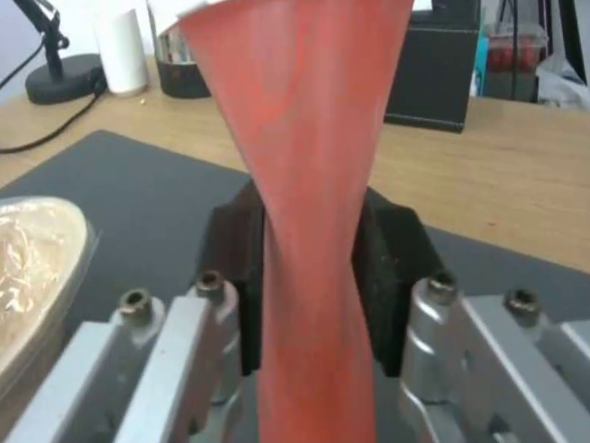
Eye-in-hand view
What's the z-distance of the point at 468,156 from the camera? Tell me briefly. Relative to the camera, the point at 468,156 sits at a depth of 16 inches.
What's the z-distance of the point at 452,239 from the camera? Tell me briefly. Relative to the camera, the point at 452,239 sits at a depth of 12 inches.
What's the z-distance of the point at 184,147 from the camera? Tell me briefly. Relative to the camera, the point at 184,147 sits at a depth of 18 inches.
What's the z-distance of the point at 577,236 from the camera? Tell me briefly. Relative to the camera, the point at 577,236 sits at a depth of 12 inches.
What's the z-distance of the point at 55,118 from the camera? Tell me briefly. Relative to the camera, the point at 55,118 sits at a depth of 21 inches.
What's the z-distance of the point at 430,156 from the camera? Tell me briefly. Relative to the camera, the point at 430,156 sits at a depth of 16 inches.
